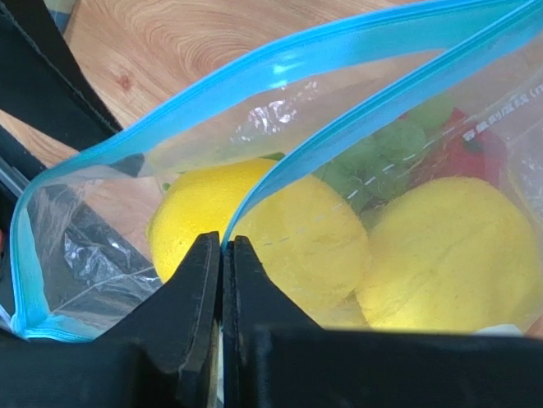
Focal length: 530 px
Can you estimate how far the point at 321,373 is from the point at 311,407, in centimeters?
Roughly 0.2 cm.

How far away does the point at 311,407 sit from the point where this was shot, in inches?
1.3 in from the camera.

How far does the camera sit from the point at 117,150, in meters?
I'd say 0.178 m.

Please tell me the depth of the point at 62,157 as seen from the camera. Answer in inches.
I'd estimate 19.2 in.

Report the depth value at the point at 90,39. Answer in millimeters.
Maybe 464 mm.

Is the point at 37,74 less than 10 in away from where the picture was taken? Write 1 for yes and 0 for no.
1

